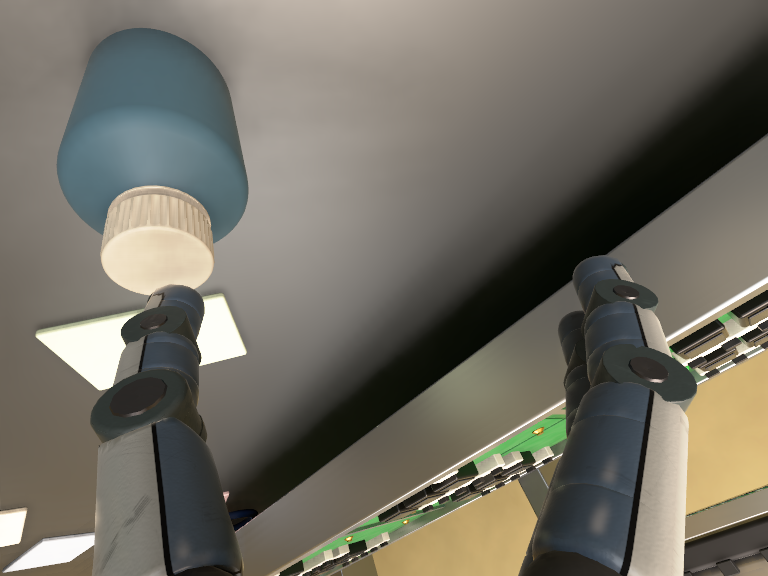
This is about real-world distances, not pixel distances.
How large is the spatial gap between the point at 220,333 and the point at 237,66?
0.784ft

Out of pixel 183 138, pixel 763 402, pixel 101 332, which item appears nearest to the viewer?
pixel 183 138

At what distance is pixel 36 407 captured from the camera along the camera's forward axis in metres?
0.366

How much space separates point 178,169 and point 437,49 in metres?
0.182

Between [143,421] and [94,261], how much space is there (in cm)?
26.0

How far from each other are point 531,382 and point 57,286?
1.322 feet

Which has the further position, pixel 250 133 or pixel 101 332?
pixel 101 332

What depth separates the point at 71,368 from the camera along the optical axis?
1.120ft

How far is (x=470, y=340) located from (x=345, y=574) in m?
0.989

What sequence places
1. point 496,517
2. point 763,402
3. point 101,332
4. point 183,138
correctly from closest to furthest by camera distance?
point 183,138 < point 101,332 < point 763,402 < point 496,517

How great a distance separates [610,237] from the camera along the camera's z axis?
1.613 ft

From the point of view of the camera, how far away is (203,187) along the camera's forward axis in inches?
5.71

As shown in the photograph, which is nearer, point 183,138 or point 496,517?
point 183,138

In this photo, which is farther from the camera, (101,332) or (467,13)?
(101,332)

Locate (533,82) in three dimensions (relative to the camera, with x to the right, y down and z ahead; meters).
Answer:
(0.111, -0.152, 0.278)

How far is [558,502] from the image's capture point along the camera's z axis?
0.168 feet

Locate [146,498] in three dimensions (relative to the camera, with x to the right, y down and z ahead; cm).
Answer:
(-3.6, 3.2, 5.7)

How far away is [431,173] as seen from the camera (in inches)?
12.24

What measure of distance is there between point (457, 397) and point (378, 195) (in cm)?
24.2

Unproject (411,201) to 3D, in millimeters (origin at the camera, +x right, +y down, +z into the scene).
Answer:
(24, -75, 327)

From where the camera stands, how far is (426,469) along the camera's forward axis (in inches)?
16.77

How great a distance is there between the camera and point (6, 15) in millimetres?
165

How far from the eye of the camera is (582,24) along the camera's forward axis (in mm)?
257
